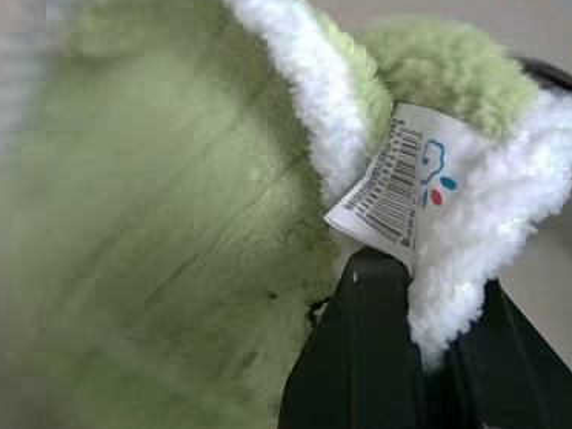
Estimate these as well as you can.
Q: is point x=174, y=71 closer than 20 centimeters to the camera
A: yes
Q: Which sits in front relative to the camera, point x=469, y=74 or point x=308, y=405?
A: point x=308, y=405
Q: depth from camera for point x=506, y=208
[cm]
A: 6.8 centimeters
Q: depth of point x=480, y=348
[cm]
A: 6.5 centimeters
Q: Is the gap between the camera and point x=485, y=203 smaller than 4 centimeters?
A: no
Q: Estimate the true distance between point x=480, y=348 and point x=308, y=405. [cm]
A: 2.0 centimeters
